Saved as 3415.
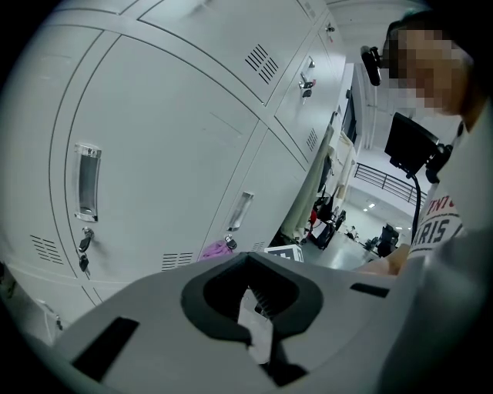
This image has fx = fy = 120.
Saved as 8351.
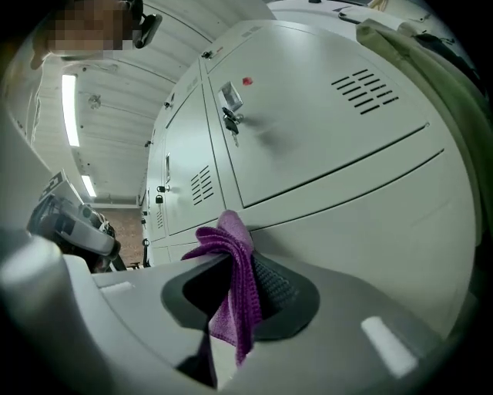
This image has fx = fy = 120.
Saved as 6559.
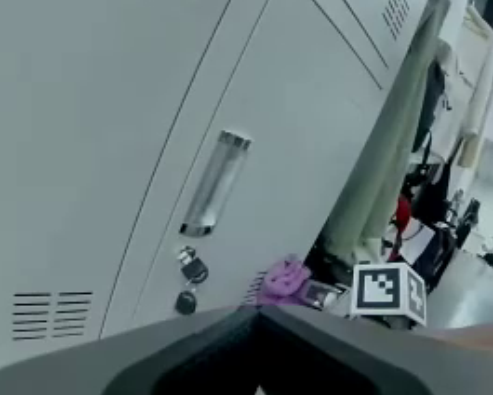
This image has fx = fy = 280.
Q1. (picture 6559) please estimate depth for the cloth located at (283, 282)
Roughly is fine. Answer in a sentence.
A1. The cloth located at (283, 282) has a depth from the camera of 16 inches.

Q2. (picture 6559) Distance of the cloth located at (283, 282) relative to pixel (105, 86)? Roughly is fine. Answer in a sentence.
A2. From pixel (105, 86) to the cloth located at (283, 282) it is 14 inches.

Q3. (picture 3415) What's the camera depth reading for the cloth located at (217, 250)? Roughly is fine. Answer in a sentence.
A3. The z-distance from the camera to the cloth located at (217, 250) is 11 inches.

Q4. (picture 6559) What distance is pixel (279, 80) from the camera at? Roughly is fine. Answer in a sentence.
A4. Pixel (279, 80) appears at a camera distance of 10 inches.

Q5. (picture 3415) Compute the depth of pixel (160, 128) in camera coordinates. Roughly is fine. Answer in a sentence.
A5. In camera coordinates, pixel (160, 128) has a depth of 5 inches.

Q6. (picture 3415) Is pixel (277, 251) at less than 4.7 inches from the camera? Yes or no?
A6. no

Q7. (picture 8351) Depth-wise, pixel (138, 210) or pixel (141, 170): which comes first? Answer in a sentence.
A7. Looking at pixel (138, 210) and pixel (141, 170), the camera sits closer to pixel (141, 170).

